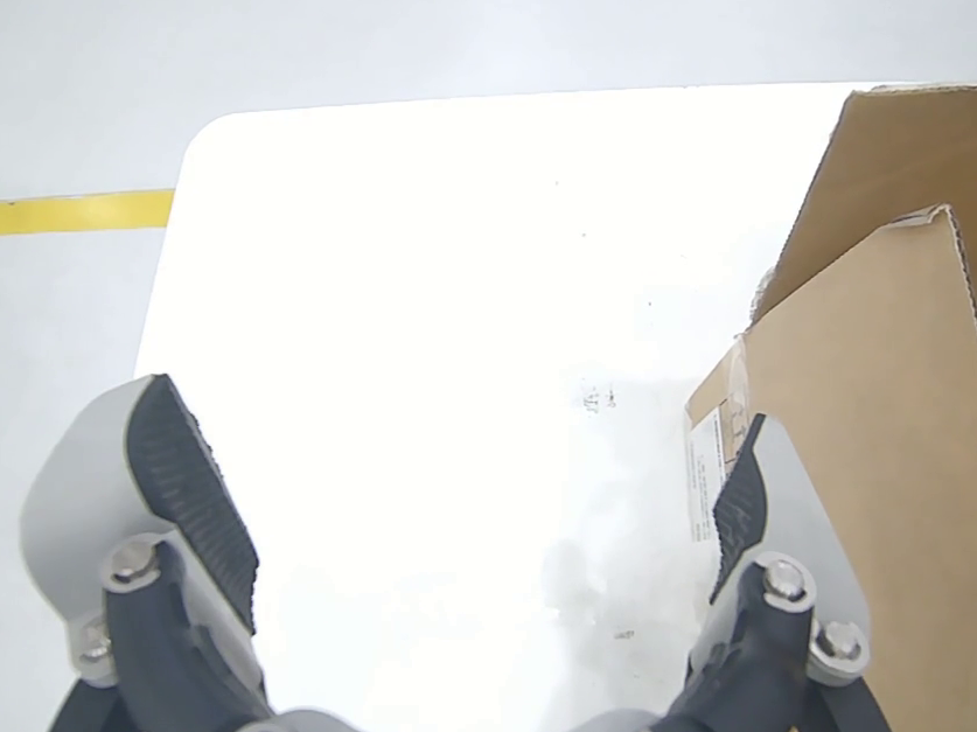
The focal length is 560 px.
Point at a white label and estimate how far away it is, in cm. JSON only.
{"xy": [704, 466], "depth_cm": 40.0}
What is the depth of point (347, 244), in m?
0.492
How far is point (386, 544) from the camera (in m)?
0.425
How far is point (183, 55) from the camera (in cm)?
140.8
